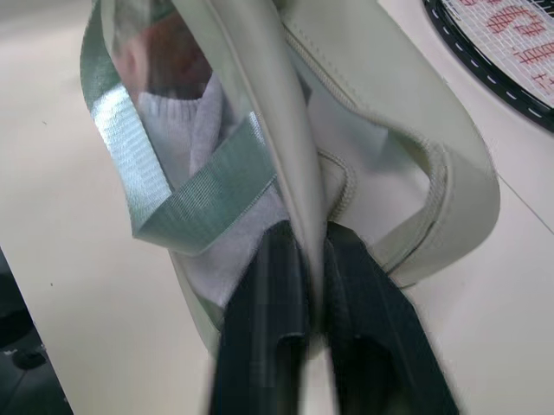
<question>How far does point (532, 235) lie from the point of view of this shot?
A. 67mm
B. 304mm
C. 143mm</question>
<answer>B. 304mm</answer>
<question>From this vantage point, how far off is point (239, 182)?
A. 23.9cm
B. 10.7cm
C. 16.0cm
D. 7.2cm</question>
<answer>B. 10.7cm</answer>
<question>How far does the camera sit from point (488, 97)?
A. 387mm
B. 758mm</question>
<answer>A. 387mm</answer>
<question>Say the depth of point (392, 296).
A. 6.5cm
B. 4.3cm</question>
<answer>A. 6.5cm</answer>
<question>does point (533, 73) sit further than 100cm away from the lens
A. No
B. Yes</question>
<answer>A. No</answer>
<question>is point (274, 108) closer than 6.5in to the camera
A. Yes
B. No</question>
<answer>A. Yes</answer>
